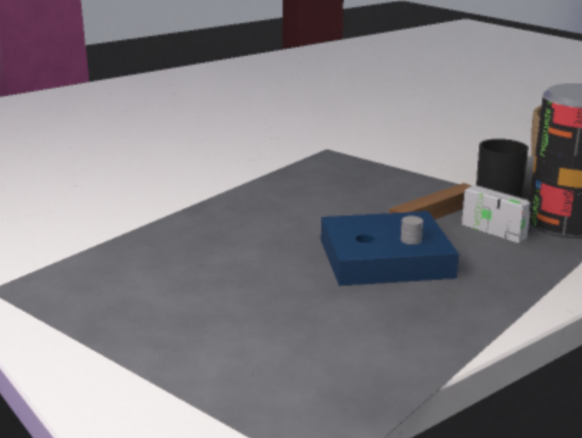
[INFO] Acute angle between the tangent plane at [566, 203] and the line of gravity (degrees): 0
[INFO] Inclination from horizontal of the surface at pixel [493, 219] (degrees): 90
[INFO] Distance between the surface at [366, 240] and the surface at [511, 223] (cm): 13.2
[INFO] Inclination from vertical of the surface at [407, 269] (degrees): 0
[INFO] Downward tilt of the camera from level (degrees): 24
